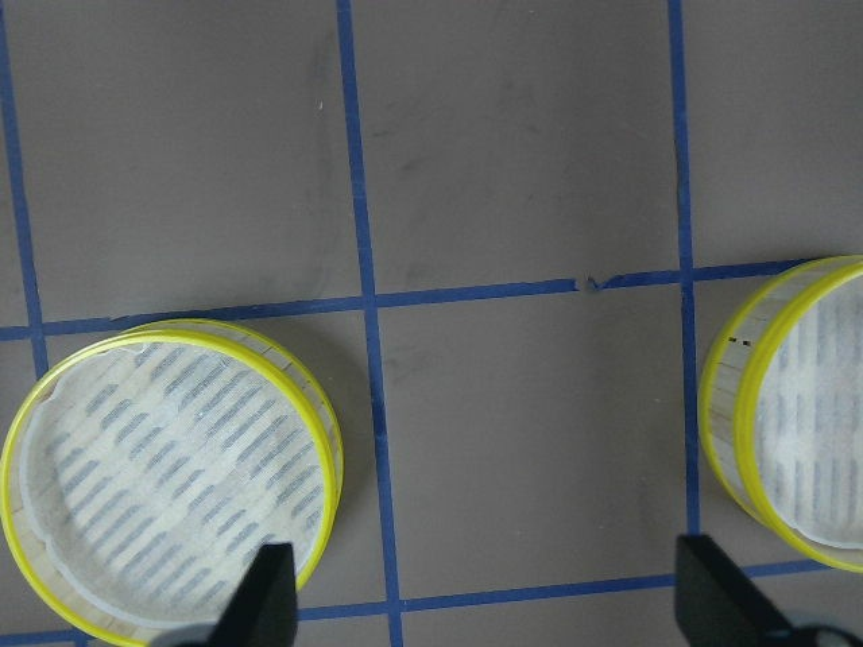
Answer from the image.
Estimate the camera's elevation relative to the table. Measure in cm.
46.1 cm.

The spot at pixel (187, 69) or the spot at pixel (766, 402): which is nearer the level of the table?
The spot at pixel (187, 69).

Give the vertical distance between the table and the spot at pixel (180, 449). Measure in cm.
2.4 cm.

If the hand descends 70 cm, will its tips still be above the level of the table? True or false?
False.

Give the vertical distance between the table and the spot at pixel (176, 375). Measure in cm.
2.6 cm.

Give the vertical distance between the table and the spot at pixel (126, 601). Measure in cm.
2.9 cm.

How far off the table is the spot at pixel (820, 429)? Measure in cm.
2.2 cm.

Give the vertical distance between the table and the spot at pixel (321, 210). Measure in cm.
0.0 cm.

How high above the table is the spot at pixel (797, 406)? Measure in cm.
2.3 cm.

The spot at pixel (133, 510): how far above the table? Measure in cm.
2.4 cm.

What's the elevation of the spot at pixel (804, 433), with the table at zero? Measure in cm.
2.3 cm.

